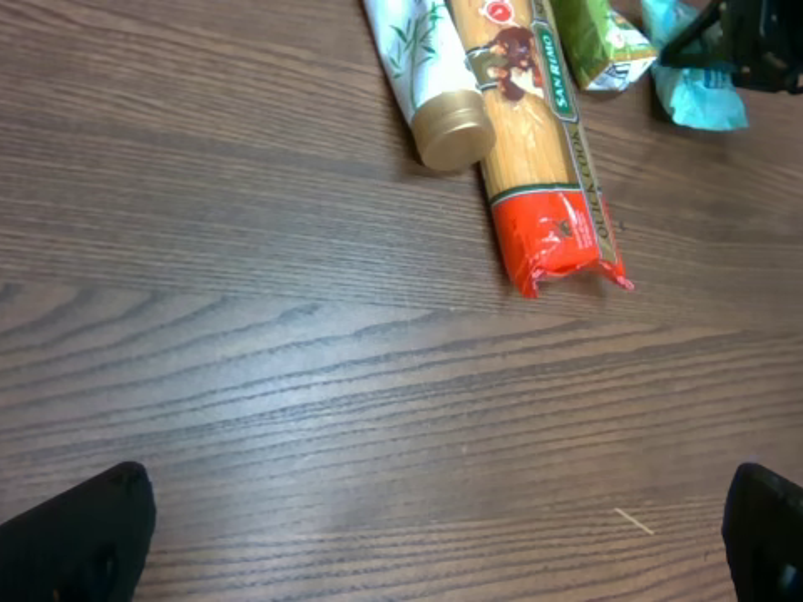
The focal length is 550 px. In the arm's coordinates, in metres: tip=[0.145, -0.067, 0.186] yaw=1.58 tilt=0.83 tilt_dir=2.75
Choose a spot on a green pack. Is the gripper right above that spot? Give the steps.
Green pack: at (608, 49)
Spot straight below the gripper: (273, 473)
Error right in the picture ≈ 0.203 m
Error up in the picture ≈ 0.293 m
Picture right, in the arm's axes = (cos(yaw), sin(yaw)) = (cos(1.58), sin(1.58)) = (-0.009, 1.000)
Picture up, in the arm's axes = (-sin(yaw), cos(yaw)) = (-1.000, -0.009)
Move = error right * picture right + error up * picture up = 0.203 * (-0.009, 1.000) + 0.293 * (-1.000, -0.009) = (-0.295, 0.200) m
New position = tip + move = (0.145, -0.067) + (-0.295, 0.200) = (-0.150, 0.133) m
Length of the move = sqrt((-0.295)^2 + 0.200^2) = 0.356 m
Lined up (within 0.02 m)? 0.356 >= 0.02, so no
